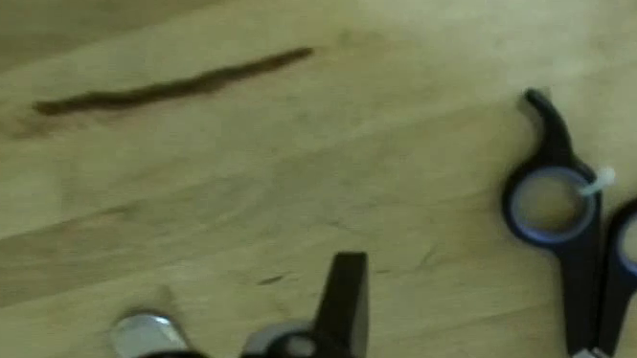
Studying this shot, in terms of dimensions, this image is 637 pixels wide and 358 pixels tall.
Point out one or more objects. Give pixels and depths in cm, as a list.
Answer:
- pale wooden countertop (375,172): 20.7 cm

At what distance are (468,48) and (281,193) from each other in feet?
0.234

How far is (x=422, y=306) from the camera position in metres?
0.225

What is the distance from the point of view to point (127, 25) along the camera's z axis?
0.202 metres

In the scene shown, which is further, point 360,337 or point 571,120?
point 571,120

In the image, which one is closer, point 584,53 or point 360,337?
point 360,337

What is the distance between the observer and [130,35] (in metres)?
0.203

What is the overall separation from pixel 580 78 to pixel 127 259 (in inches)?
5.96

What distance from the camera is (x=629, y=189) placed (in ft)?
0.642

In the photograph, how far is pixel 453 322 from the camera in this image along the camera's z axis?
0.226 m

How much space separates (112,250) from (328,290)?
0.119m

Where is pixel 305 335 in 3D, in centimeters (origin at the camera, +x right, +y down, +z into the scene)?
(-0.2, 2.6, 11.8)

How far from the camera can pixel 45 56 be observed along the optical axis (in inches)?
8.28

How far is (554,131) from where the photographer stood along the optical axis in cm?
19.0

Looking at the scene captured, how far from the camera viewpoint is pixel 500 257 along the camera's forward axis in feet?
0.697

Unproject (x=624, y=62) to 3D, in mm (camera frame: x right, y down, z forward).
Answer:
(82, -31, 181)

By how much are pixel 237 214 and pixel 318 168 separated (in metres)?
0.031

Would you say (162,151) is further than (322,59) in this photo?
Yes
